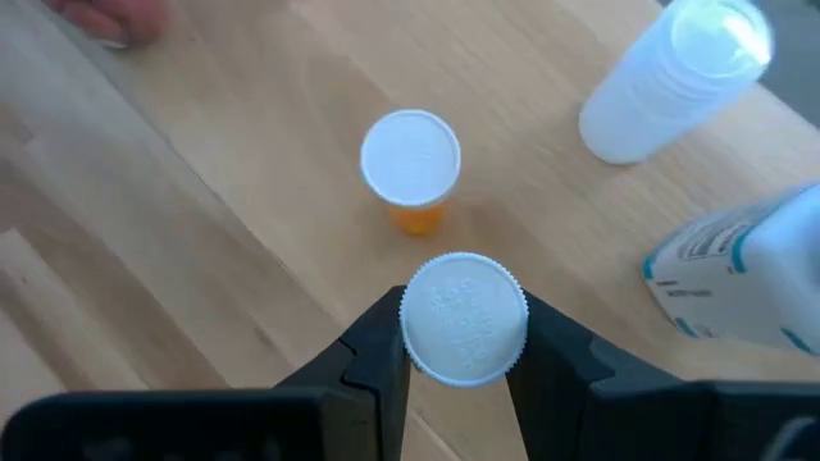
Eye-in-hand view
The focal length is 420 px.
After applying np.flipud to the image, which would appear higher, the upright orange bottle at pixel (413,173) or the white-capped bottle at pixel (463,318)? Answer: The white-capped bottle.
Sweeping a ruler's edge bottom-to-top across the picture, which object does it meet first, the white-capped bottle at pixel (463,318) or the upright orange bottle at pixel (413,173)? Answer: The white-capped bottle.
